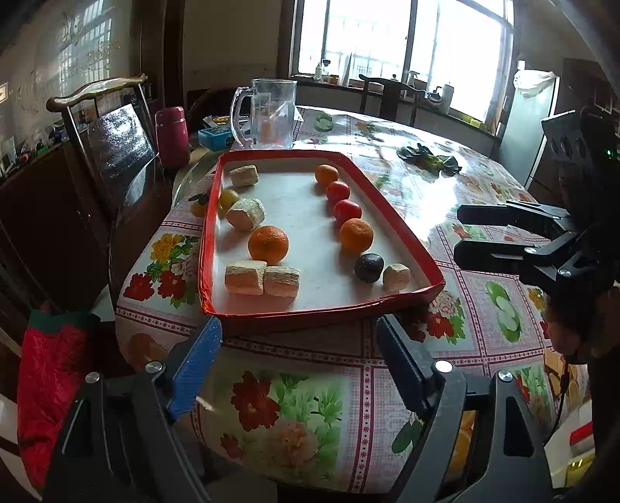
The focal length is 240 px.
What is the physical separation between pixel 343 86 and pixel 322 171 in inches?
58.51

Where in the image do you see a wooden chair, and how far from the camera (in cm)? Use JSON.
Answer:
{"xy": [112, 128], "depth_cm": 43.9}

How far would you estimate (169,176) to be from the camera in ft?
1.403

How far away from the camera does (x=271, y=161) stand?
0.375 m

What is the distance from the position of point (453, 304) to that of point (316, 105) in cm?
169.0

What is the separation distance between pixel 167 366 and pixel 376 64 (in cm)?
205.4

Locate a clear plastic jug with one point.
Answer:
(267,114)

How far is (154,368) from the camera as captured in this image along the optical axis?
0.068 meters

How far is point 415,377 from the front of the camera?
2.73 inches

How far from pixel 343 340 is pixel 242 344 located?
7.7 cm

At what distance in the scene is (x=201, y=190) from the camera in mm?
321

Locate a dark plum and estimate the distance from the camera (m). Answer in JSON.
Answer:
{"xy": [369, 266], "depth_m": 0.204}

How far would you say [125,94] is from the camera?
828mm

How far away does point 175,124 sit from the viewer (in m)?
0.394

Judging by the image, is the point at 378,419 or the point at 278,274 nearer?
the point at 378,419

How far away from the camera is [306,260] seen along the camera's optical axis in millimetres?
232

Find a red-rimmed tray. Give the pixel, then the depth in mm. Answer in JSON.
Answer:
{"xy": [398, 304], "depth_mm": 179}

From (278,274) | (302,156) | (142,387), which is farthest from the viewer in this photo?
(302,156)

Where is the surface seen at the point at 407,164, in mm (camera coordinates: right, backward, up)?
(248, -474, 204)

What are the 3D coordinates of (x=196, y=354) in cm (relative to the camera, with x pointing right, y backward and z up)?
(-4.1, -8.3, -4.0)

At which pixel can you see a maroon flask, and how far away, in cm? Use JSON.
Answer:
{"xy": [172, 135], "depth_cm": 40.2}

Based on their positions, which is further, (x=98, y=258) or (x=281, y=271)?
(x=98, y=258)

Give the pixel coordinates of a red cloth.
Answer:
(50, 383)
